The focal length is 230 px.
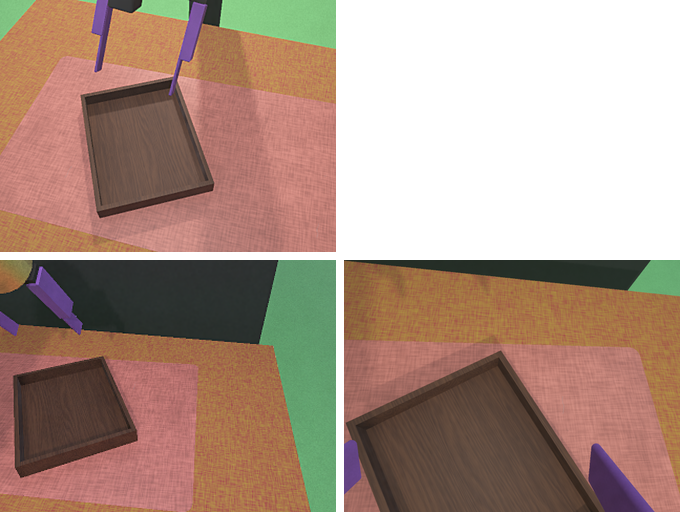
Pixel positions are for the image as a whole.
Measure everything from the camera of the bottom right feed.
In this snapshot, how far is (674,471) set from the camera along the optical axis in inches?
10.64

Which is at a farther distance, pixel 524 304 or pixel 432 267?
pixel 432 267

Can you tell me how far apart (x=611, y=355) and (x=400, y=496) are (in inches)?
11.95

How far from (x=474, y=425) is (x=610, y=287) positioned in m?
0.610

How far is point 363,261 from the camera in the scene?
1.927 ft

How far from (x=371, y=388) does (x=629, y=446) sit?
30.6 centimetres

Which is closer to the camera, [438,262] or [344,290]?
[344,290]

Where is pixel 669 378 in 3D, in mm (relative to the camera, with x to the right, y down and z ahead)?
(216, -10, 318)

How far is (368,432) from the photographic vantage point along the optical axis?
0.242 metres

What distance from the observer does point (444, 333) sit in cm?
30.2

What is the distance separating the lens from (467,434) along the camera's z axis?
25.3 cm

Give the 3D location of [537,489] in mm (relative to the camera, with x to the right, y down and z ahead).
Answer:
(26, 107, 241)

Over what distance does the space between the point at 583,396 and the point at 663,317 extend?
7.83 inches

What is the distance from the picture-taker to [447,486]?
0.232 meters

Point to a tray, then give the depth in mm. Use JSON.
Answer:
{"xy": [469, 448], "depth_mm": 248}

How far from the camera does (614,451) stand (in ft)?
0.886

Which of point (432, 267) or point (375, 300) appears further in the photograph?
point (432, 267)

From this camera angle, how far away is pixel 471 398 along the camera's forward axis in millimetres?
269
